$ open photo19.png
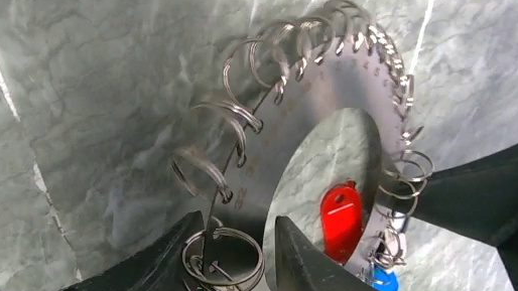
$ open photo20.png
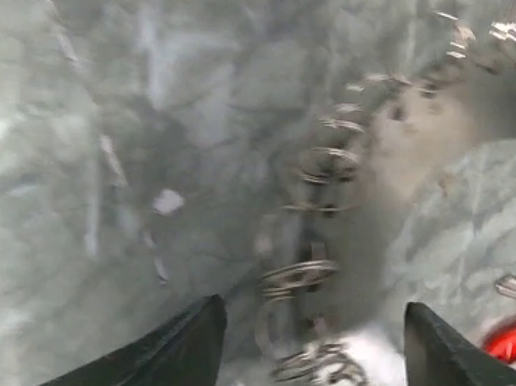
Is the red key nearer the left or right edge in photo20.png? Right
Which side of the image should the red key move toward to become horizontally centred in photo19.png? Left
